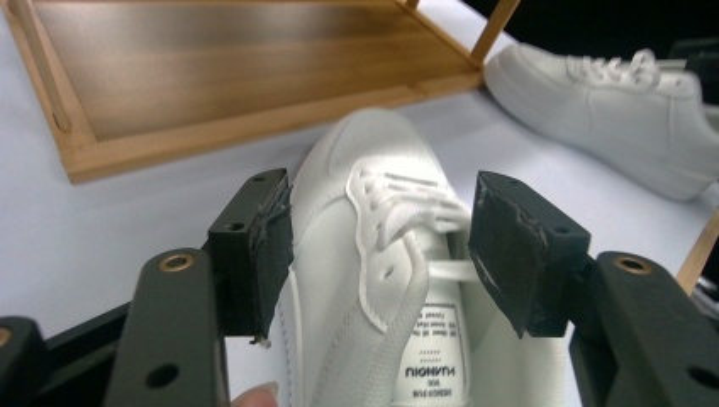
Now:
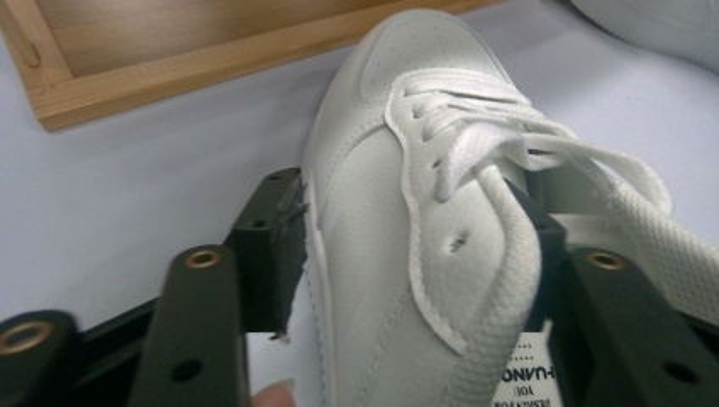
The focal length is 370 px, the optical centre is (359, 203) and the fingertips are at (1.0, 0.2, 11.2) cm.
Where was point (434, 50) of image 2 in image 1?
[385, 141]
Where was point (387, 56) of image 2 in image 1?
[349, 144]
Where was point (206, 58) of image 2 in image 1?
[205, 131]
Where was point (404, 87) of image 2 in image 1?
[360, 169]
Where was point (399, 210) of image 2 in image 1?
[353, 254]
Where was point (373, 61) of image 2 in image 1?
[339, 147]
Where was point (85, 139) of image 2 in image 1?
[103, 192]
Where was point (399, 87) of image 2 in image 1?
[356, 169]
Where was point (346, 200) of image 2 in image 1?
[316, 249]
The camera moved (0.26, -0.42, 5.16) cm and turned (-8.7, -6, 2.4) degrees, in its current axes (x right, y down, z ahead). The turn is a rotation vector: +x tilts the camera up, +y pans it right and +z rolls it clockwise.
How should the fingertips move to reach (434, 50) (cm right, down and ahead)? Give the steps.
Same point in image 1: (385, 141)
Lens distortion: small
Corrected for the turn = (385, 141) rotated by (8.7, 6, -2.4) degrees = (422, 78)
Shift in y = 78 − 50 = 28 px
Pixels from centre = 78 − 203 = -125 px
Depth = (focal length × move down − pixels from centre × move ahead) / shift = (370 × (-0.42) − (-125) × 5.16) / 28 = (-155.4 − (-645)) / 28 = 489.6 / 28 = 17.5 cm
Right of the camera = (x − centre x) × depth / focal length = (434 − 359) × 17.5 / 370 = 3.5 cm
Down from the camera = (y − centre y) × depth / focal length = (50 − 203) × 17.5 / 370 = -7.2 cm
Offset = (right, down, depth) − fingertips = (3.5, -7.2, 17.5) − (1.0, 0.2, 11.2) = (2.5, -7.4, 6.3) cm
If I closed now, would that point be between the fingertips? no
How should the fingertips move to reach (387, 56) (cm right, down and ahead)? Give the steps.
Same point in image 1: (349, 144)
Lens distortion: small
Corrected for the turn = (349, 144) rotated by (8.7, 6, -2.4) degrees = (384, 84)
Shift in y = 84 − 56 = 28 px
Pixels from centre = 84 − 203 = -119 px
Depth = (focal length × move down − pixels from centre × move ahead) / shift = (370 × (-0.42) − (-119) × 5.16) / 28 = (-155.4 − (-614.04)) / 28 = 458.64 / 28 = 16.4 cm
Right of the camera = (x − centre x) × depth / focal length = (387 − 359) × 16.4 / 370 = 1.2 cm
Down from the camera = (y − centre y) × depth / focal length = (56 − 203) × 16.4 / 370 = -6.5 cm
Offset = (right, down, depth) − fingertips = (1.2, -6.5, 16.4) − (1.0, 0.2, 11.2) = (0.2, -6.7, 5.2) cm
If I closed now, would that point be between the fingertips? no
